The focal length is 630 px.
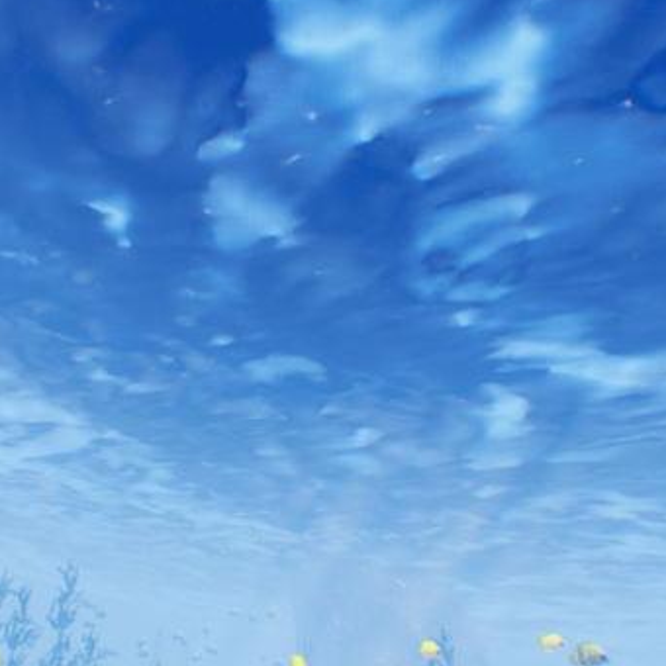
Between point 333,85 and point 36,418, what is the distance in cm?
1597

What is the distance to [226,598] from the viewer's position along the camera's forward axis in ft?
171

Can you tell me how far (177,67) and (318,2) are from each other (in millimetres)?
2081

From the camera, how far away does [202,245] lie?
39.9 ft

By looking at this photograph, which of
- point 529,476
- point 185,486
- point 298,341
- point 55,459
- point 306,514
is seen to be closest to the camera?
point 298,341

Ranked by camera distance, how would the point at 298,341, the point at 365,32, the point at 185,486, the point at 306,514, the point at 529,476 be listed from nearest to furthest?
the point at 365,32
the point at 298,341
the point at 529,476
the point at 185,486
the point at 306,514

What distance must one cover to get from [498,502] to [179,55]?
19.8 metres

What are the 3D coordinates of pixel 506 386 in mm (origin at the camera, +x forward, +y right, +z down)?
(16362, 4094, 1457)

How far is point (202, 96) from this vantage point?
940 cm

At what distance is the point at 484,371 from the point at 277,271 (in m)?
5.94

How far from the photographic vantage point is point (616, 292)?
42.8ft

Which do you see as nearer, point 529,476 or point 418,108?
point 418,108

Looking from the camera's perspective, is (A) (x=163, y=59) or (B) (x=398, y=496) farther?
(B) (x=398, y=496)

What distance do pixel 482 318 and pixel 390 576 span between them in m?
26.8

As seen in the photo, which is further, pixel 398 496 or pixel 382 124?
pixel 398 496

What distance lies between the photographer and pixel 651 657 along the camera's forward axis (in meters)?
55.2

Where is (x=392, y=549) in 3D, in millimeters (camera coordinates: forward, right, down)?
(31408, 2895, 11019)

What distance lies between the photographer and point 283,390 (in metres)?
17.2

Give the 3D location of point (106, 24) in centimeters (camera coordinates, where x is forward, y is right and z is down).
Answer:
(846, -303, -401)

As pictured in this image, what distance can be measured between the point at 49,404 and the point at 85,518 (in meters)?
15.5

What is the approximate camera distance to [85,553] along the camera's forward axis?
40.5 meters

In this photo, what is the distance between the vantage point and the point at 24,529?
117 ft

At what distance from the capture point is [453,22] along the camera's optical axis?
28.2ft
